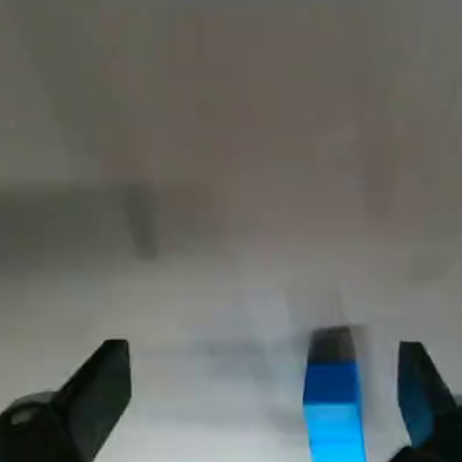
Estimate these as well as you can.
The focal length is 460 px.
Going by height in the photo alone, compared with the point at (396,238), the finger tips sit lower.
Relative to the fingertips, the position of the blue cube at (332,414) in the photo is lower.
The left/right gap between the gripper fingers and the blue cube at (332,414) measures 2.2 cm right.
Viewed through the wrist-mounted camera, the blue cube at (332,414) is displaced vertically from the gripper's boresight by 2.3 cm down.
